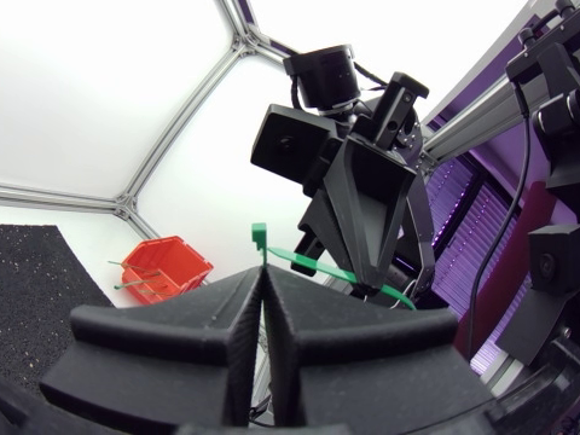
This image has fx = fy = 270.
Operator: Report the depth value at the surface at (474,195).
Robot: Its depth is about 90.4 inches.
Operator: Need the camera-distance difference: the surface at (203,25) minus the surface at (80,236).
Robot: It's 3.3 inches deeper.
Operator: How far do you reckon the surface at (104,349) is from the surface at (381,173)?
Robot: Best guess: 6.0 inches.
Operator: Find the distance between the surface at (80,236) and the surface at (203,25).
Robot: About 27.4 inches.
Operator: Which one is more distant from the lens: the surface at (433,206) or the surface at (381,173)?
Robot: Looks like the surface at (433,206).
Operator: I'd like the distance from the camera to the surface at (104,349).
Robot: It's about 1.4 inches away.
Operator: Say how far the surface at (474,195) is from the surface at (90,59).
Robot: Somewhere around 117.1 inches.
